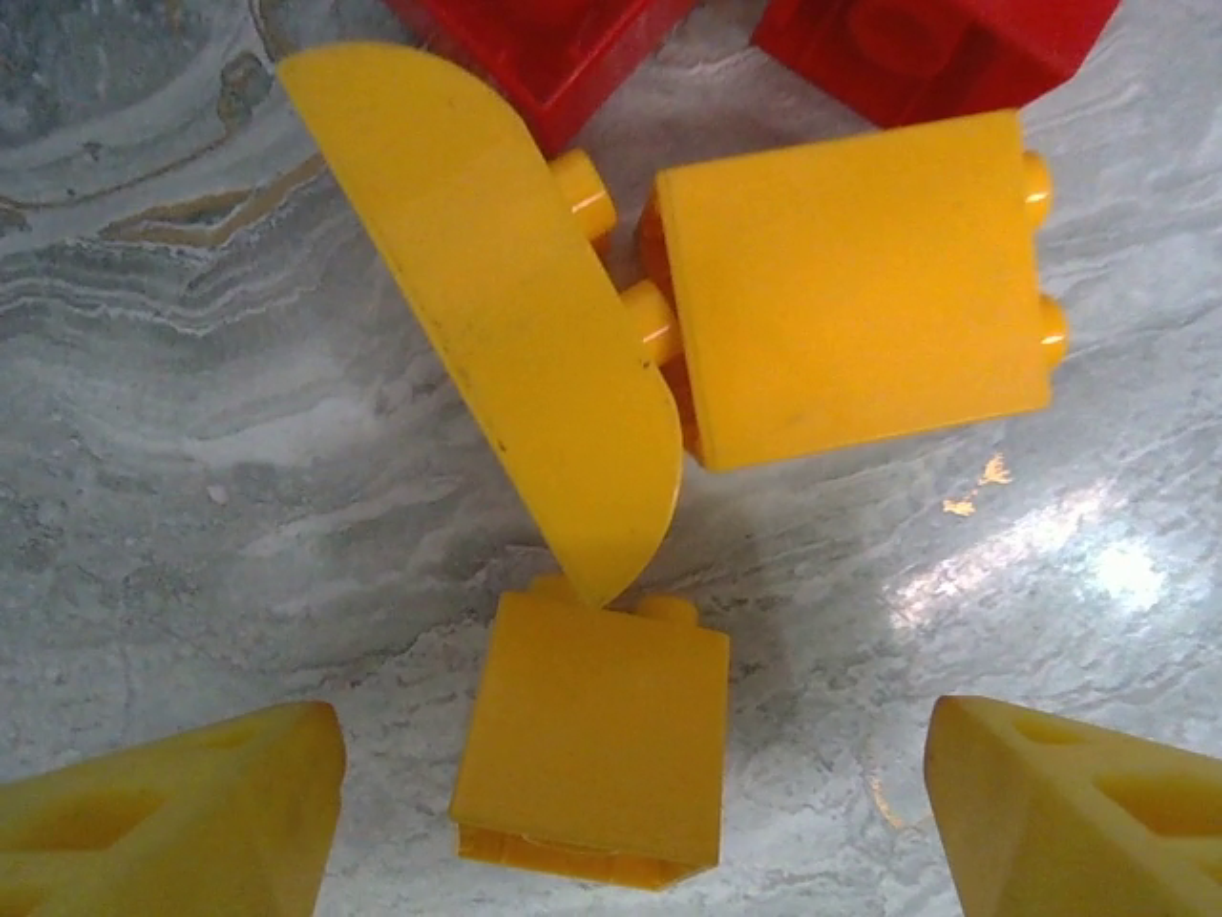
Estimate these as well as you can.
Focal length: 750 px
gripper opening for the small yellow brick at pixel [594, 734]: 3.2 cm
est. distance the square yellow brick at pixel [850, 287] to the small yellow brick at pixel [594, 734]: 6.2 cm
